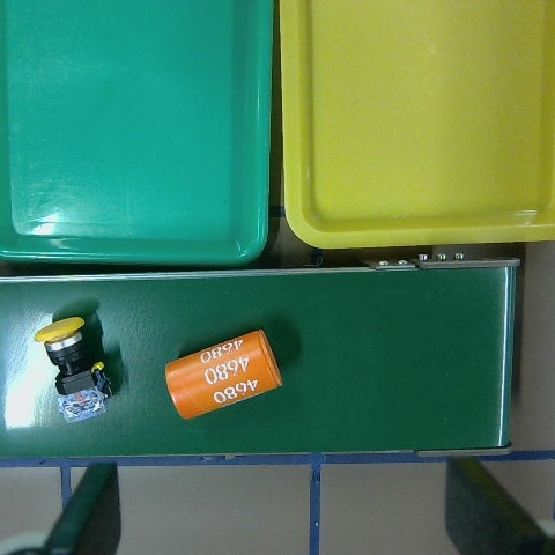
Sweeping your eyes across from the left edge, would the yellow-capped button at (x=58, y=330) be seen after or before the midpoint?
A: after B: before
B
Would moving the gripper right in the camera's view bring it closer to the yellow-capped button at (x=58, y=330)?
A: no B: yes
A
